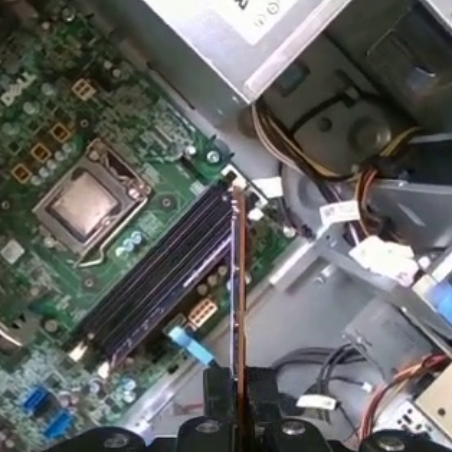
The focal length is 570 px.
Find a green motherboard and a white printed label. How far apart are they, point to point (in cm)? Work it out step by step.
Green motherboard: pixel (52, 173), depth ~ 37.5 cm
White printed label: pixel (340, 212), depth ~ 36.4 cm
Offset across the image ~ 18.8 cm
Depth offset = 37.5 - 36.4 = 1.1 cm
Straight-line distance = sqrt(offset across the image**2 + depth offset**2) = sqrt(18.8**2 + 1.1**2) = 18.8 cm
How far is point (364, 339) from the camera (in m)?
0.354
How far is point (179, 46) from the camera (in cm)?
25.0
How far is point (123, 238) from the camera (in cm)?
38.2
